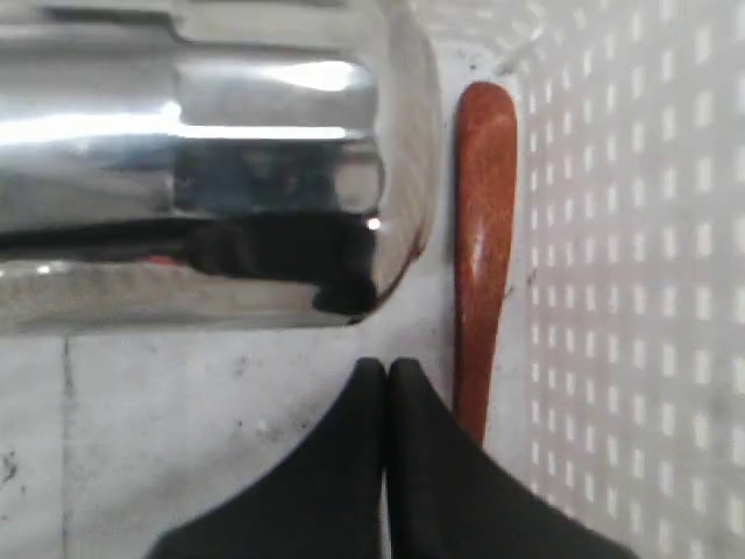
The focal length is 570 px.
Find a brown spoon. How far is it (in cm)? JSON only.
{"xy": [487, 119], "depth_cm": 13.9}
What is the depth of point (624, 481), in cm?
12.3
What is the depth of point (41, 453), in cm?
13.1
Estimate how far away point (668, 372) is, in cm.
11.0
